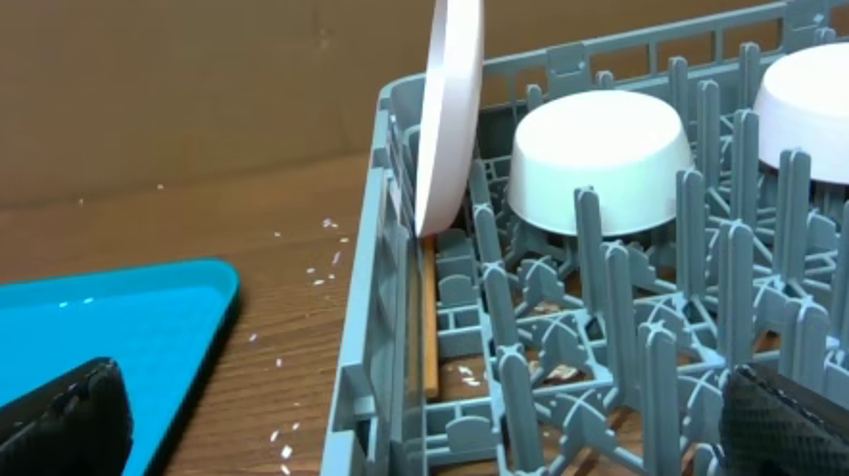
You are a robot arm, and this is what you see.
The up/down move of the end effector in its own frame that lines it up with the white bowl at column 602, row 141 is 63 mm down.
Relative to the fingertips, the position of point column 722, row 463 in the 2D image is lower.
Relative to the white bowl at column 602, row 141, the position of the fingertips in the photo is lower.
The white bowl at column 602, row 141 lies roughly 283 mm from the fingertips.
